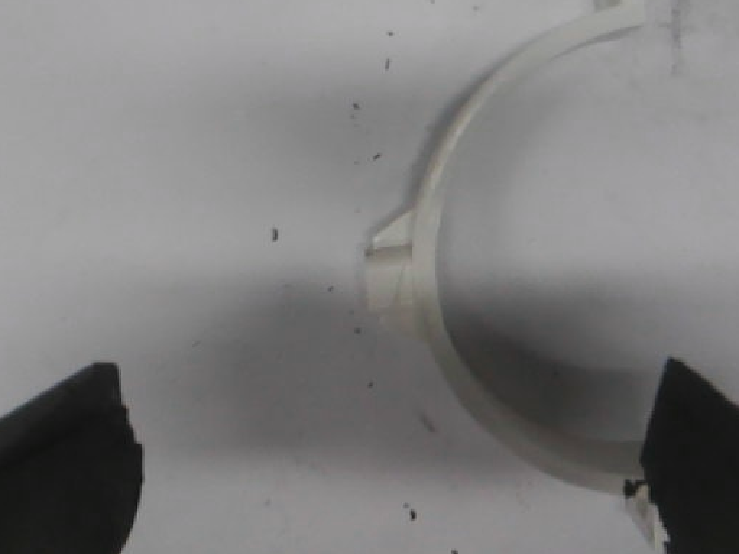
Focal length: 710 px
the surface at column 305, row 320 depth (from camera) ... 19.3 centimetres
the surface at column 242, row 382 depth (from camera) ... 19.6 centimetres
the surface at column 547, row 197 depth (from camera) ... 18.7 centimetres
the surface at column 127, row 248 depth (from camera) ... 19.1 centimetres
the surface at column 138, row 479 depth (from camera) ... 10.4 centimetres
the surface at column 731, row 405 depth (from camera) ... 8.5 centimetres
